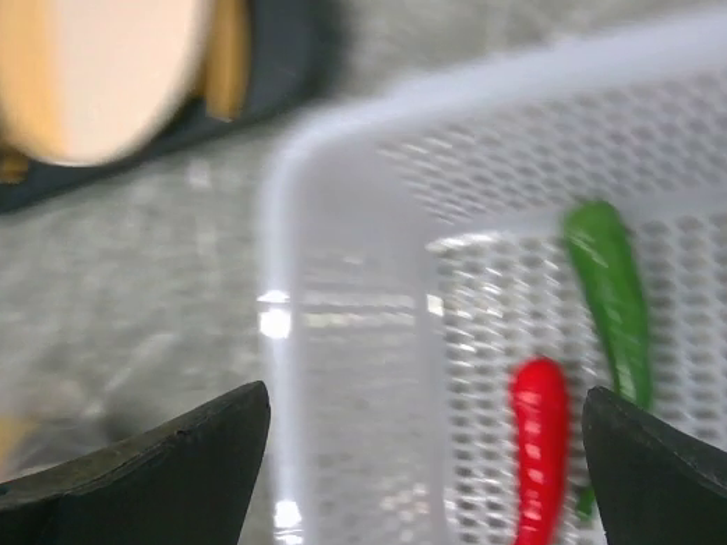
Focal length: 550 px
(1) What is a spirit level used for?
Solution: It is used to check whether a surface is perfectly horizontal or vertical.
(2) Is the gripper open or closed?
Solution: The gripper is open.
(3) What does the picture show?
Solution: A gripper's two dark fingers are over a pale perforated plastic basket holding a red and a green chili, with a dark tray holding a round pale item nearby on a grey surface.
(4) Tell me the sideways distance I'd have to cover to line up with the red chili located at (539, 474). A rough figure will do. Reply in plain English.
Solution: Something like 5 cm right.
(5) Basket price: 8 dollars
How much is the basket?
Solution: 8 dollars
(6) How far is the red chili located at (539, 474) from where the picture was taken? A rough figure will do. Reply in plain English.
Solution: The camera is 27 cm from the red chili located at (539, 474).
